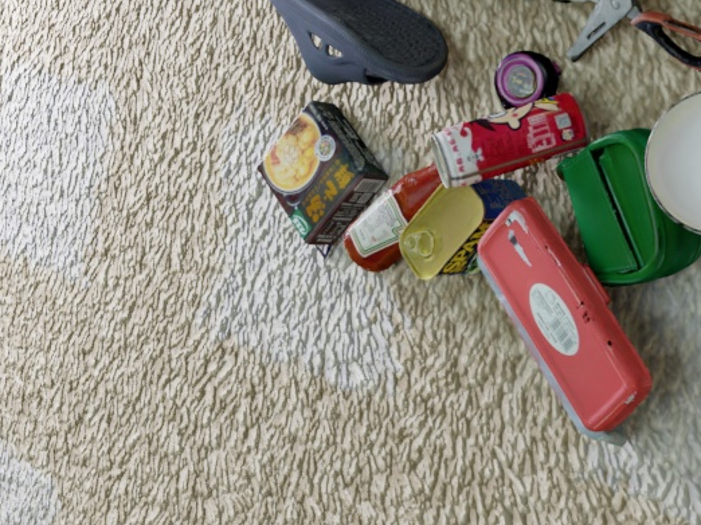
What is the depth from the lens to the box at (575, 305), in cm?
104.6
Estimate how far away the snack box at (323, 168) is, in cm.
128.5
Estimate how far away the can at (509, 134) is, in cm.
108.3
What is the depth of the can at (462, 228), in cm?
113.6
